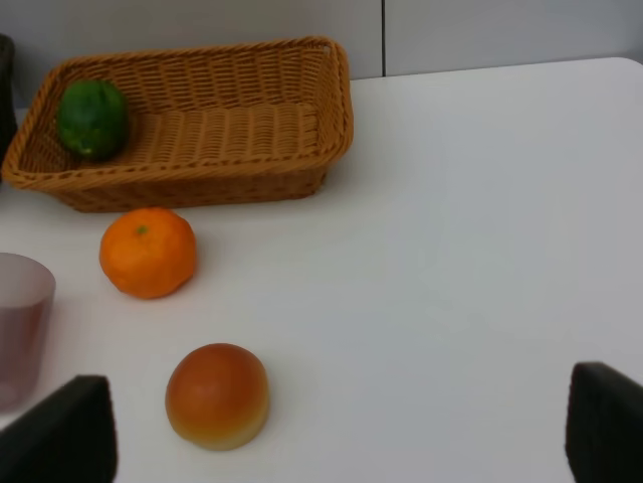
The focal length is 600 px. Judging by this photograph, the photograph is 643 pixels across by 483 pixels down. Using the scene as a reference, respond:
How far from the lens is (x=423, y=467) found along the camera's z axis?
373mm

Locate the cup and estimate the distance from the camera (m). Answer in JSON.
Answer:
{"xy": [20, 322], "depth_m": 0.427}

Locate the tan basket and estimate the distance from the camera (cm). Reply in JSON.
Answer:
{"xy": [182, 181], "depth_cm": 50.3}

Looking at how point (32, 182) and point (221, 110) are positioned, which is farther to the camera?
point (221, 110)

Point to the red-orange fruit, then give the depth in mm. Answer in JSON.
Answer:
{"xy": [218, 395], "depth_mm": 369}

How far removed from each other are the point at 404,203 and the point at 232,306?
0.574 feet

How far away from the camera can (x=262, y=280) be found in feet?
1.60

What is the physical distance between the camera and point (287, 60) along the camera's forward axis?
61.2 cm

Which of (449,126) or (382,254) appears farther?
(449,126)

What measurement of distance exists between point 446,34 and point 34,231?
0.44 metres

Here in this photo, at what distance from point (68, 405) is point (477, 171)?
0.49m

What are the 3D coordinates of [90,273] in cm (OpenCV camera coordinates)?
(-19.2, 2.3, 51.0)

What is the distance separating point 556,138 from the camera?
570 millimetres

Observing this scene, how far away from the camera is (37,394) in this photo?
1.427 ft

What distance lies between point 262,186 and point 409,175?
136 millimetres

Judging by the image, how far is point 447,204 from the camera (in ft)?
1.72

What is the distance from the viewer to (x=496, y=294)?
17.91 inches

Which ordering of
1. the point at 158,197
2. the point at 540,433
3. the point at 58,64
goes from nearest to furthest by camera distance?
the point at 540,433, the point at 158,197, the point at 58,64

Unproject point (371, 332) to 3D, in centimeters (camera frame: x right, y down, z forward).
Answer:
(3.7, 6.3, 44.3)

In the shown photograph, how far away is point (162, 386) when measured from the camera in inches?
16.91
